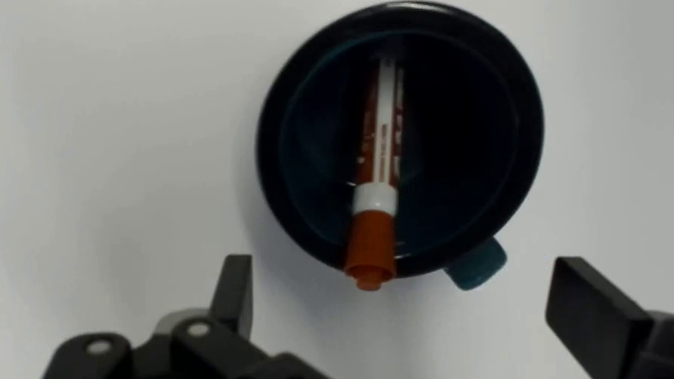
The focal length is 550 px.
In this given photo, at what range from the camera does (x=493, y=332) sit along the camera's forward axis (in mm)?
328

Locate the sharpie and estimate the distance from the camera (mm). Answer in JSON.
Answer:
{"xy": [379, 167], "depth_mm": 221}

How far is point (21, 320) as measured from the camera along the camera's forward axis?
31.0cm

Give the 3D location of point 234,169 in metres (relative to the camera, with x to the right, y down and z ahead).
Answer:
(-0.054, -0.011, 0.292)

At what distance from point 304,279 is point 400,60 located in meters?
0.13

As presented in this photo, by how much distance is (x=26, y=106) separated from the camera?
0.28m

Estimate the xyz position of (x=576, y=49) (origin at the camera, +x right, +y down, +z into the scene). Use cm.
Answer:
(11.6, -6.8, 28.4)

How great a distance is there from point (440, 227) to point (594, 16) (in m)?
0.14

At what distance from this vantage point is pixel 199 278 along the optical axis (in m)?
0.31

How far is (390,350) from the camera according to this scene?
0.33 m

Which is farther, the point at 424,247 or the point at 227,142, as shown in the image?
the point at 227,142

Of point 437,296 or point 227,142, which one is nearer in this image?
point 227,142

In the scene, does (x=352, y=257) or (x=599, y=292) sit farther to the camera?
(x=352, y=257)

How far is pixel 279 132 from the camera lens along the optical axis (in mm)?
200

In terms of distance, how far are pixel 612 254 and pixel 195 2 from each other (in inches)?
10.17

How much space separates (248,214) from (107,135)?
0.08 meters

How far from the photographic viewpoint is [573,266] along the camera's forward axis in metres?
0.15

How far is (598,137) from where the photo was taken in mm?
297
